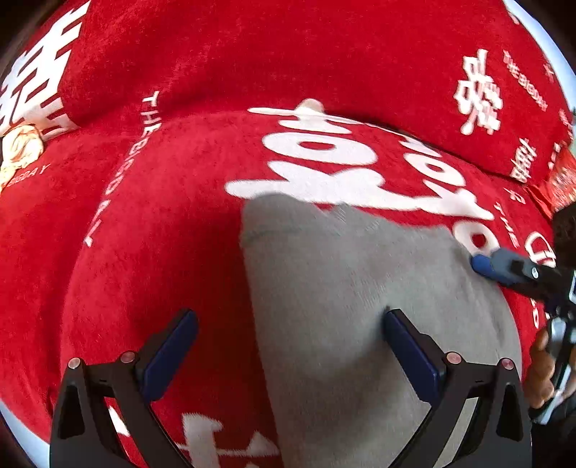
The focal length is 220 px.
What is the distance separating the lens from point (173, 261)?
14.7 centimetres

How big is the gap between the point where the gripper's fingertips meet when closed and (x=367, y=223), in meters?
0.08

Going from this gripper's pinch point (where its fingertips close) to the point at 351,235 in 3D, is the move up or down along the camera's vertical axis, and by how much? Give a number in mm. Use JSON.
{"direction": "up", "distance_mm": 41}

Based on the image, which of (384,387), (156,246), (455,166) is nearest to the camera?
(384,387)

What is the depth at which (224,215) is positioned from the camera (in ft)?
0.57

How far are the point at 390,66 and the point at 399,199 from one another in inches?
8.23

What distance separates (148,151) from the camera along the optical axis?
22.7 centimetres

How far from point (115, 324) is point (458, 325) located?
0.25 metres

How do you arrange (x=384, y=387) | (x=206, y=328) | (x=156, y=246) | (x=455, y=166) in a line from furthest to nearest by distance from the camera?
(x=455, y=166) → (x=156, y=246) → (x=206, y=328) → (x=384, y=387)

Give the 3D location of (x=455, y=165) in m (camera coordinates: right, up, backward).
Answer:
(0.317, 0.154, -0.316)

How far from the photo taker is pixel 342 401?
0.09 metres

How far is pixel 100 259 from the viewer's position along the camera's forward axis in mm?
144

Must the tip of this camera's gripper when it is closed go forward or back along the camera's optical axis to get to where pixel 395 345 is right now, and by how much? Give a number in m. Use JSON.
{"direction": "back", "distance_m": 0.039}

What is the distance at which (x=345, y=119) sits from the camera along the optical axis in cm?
30.9

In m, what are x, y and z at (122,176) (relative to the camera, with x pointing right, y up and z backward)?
(-0.204, 0.085, -0.206)

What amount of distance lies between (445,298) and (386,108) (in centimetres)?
29.3

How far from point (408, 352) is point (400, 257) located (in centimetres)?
7.1

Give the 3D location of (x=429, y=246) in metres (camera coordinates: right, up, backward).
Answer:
(0.109, -0.001, -0.149)

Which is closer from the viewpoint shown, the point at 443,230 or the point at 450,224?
the point at 443,230

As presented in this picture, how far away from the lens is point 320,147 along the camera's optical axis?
246 millimetres

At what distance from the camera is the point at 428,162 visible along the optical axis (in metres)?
0.28

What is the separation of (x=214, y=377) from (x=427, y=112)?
43.8cm

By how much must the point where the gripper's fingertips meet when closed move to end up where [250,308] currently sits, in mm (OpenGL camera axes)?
(-25, -5, -6)

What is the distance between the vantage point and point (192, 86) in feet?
0.75

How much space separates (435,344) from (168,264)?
17.0 cm

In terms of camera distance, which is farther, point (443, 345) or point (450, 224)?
point (450, 224)

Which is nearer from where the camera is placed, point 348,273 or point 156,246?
point 348,273
